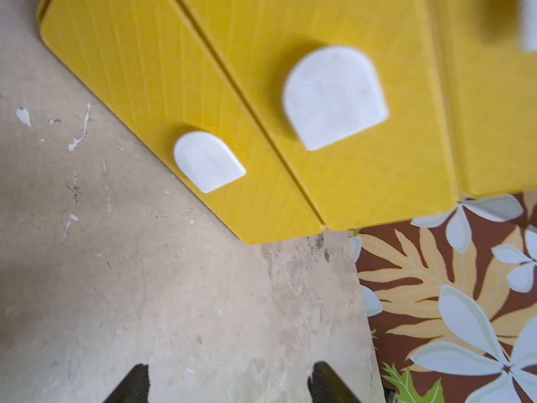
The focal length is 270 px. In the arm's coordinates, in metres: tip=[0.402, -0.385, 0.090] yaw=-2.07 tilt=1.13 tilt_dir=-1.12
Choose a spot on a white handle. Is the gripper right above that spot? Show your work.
White handle: pixel (333, 104)
Where the gripper would land: (126, 365)
Gap right in the picture ≈ 0.000 m
Gap up in the picture ≈ 0.088 m
Picture right, in the arm's axes = (cos(yaw), sin(yaw)) = (cos(-2.07), sin(-2.07)) = (-0.479, -0.878)
Picture up, in the arm's axes = (-sin(yaw), cos(yaw)) = (0.878, -0.479)
Move = gap right × picture right + gap up × picture up = 0.000 × (-0.479, -0.878) + 0.088 × (0.878, -0.479) = (0.077, -0.042) m
Goal = tip + move = (0.402, -0.385) + (0.077, -0.042) = (0.479, -0.427) m
Length of the move = √(0.077² + (-0.042)²) = 0.088 m
Lined up (within 0.02 m)? 0.088 ≥ 0.02, so no
